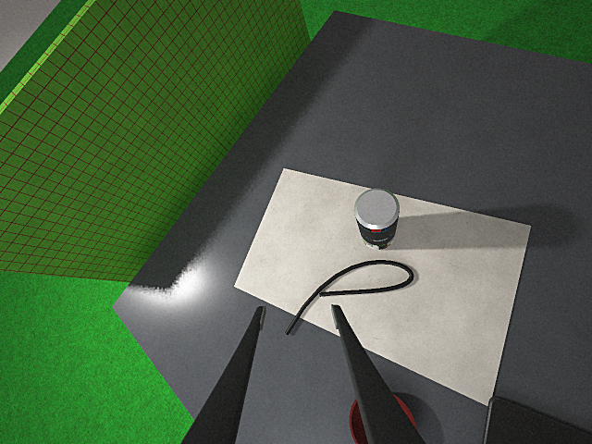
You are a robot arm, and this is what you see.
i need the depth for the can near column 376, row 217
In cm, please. 30.7 cm, roughly.
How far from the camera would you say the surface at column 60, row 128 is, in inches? Around 17.1 in.
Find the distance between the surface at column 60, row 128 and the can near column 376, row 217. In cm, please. Somewhere around 52.8 cm.
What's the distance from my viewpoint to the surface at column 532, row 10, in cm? About 122.6 cm.
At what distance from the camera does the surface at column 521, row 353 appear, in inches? 13.2 in from the camera.
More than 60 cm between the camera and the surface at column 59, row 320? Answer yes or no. yes
